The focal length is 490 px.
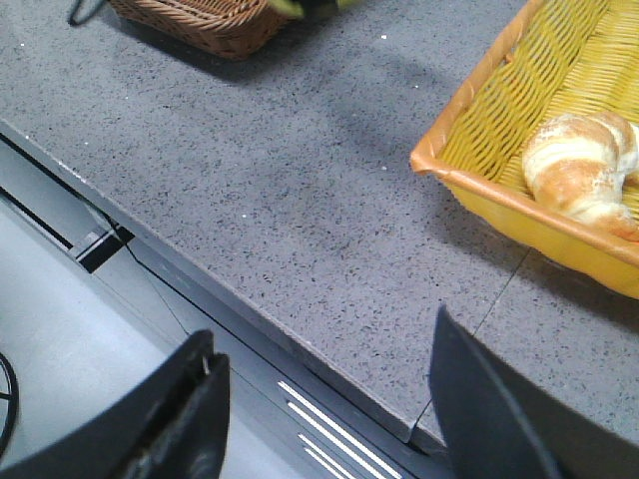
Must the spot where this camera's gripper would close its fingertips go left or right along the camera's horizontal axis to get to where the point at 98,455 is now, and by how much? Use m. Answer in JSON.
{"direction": "left", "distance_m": 0.032}

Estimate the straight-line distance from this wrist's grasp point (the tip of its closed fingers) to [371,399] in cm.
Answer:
17.9

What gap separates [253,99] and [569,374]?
0.321 metres

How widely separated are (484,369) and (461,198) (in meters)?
0.211

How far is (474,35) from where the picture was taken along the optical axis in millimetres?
474

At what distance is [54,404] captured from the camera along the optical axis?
3.658 ft

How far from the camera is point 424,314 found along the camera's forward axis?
0.307 m

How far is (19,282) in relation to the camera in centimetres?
130.7

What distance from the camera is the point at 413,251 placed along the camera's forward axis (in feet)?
1.097

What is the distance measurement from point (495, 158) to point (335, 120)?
136 millimetres

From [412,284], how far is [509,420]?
0.818ft

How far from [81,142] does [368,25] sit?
292mm

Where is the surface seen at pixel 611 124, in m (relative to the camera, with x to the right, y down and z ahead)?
(0.185, -0.065, 0.312)

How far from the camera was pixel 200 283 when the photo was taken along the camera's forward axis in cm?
36.0

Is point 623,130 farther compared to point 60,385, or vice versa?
point 60,385

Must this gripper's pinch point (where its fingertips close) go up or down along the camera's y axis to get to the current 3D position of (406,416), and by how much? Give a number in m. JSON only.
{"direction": "down", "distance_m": 0.072}

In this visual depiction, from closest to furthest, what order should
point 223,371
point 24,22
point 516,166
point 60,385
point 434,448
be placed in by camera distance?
point 223,371 → point 434,448 → point 516,166 → point 24,22 → point 60,385

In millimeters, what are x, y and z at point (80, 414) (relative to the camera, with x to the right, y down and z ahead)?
(-522, 413, 1098)

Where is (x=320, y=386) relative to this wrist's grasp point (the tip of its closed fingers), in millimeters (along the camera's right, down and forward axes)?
(0, 82, 236)

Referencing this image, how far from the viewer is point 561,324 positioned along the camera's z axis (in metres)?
0.299

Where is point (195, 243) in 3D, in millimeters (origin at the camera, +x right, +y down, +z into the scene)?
(-86, 11, 348)

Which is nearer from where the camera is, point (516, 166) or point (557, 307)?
point (557, 307)

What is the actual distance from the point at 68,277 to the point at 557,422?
1.415m

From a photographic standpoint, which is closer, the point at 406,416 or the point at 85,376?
the point at 406,416

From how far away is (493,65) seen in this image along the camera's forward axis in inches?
13.56

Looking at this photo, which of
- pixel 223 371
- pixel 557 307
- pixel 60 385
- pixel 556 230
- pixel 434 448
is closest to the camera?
pixel 223 371

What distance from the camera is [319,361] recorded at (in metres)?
0.297
